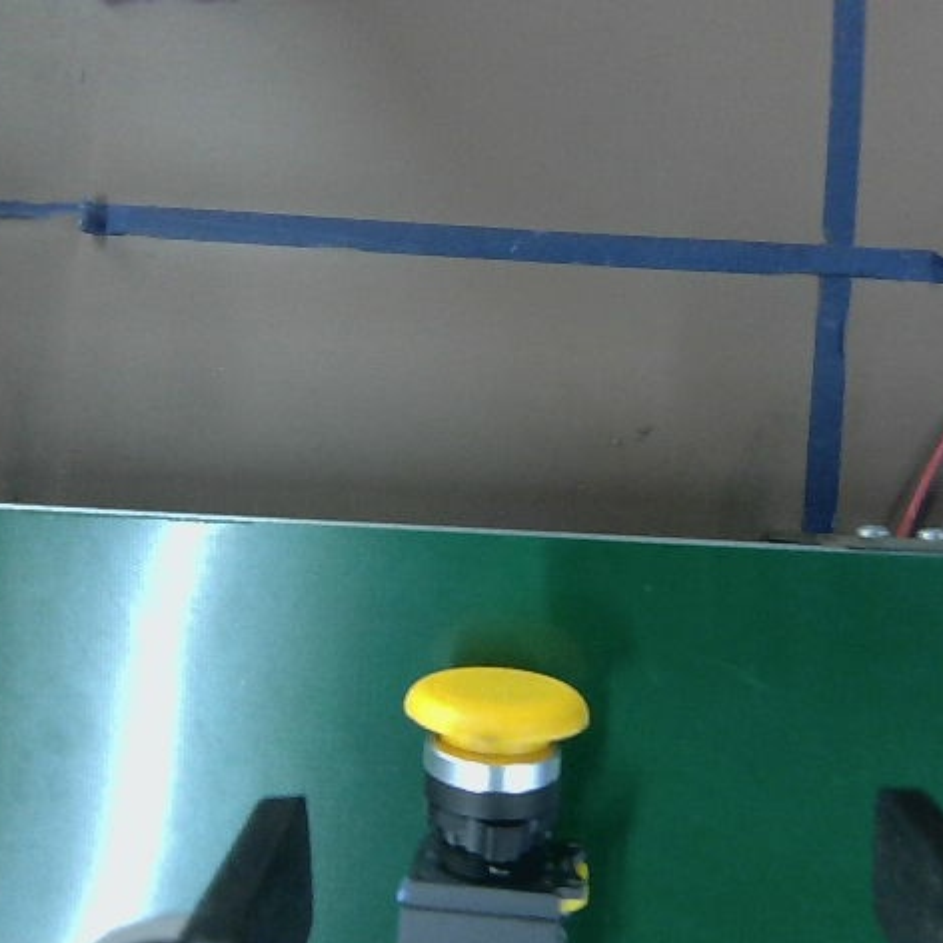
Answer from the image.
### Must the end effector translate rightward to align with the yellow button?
no

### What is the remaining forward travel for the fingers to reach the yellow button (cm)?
4.3

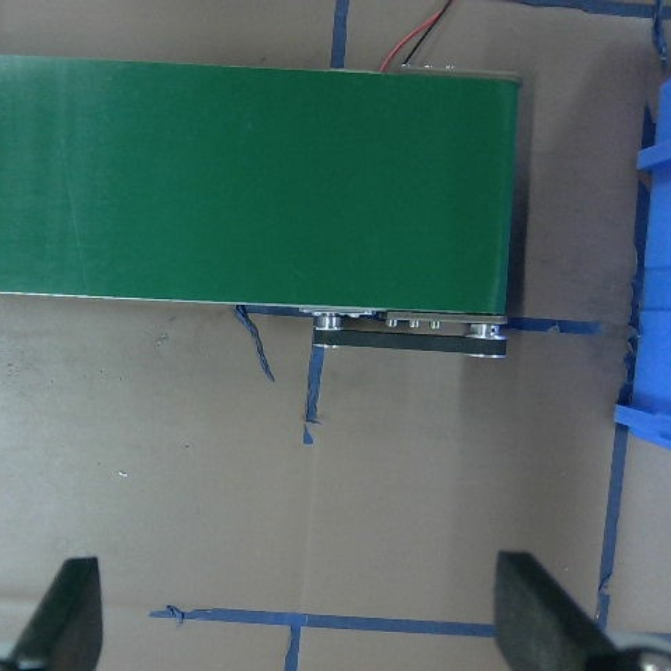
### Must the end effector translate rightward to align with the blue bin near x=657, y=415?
yes

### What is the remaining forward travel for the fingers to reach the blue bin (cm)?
28.4

